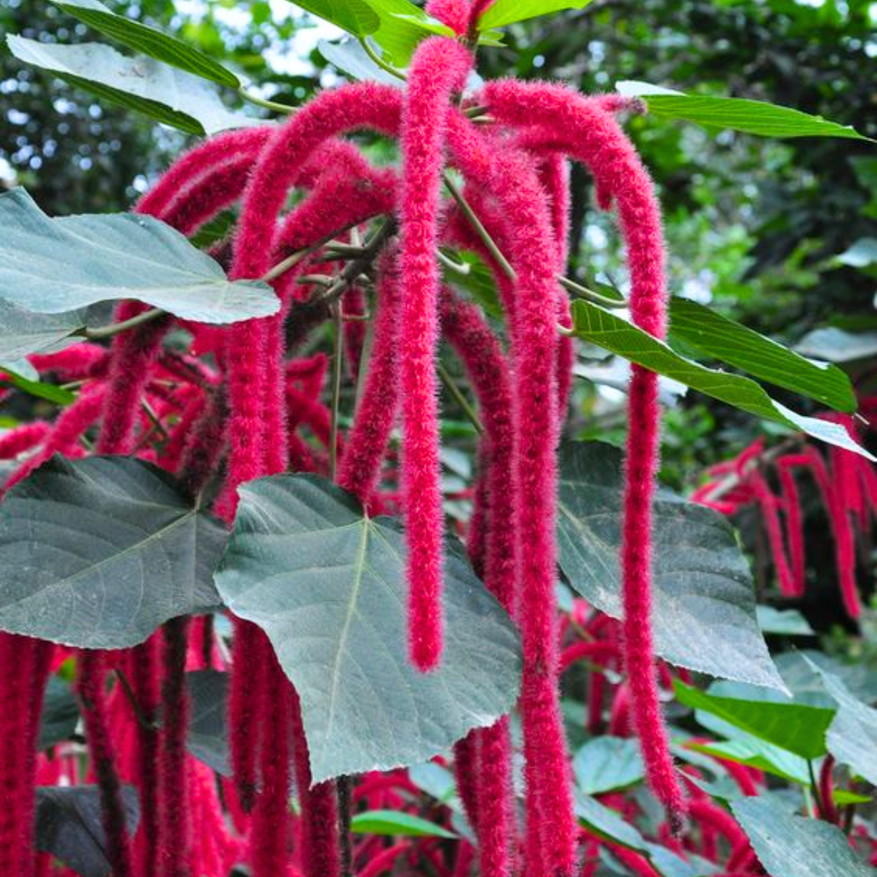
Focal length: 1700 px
Q1. how far is the broad heart-shaped leaf near (363, 628) from the plant stem near (336, 387) in real life
Answer in centimeters.
A1. 22.6

Q2. At what distance from the camera does the plant stem near (336, 387) appear? Answer in centimeters.
A2. 97.6

Q3. How far does pixel (457, 629) sit from the drooping red flower tassel near (422, 335)? Answer in centimeters.
A3. 16.4

Q4. Can you estimate how far pixel (548, 711) is from pixel (536, 339)? Answer in centimeters.
A4. 16.6

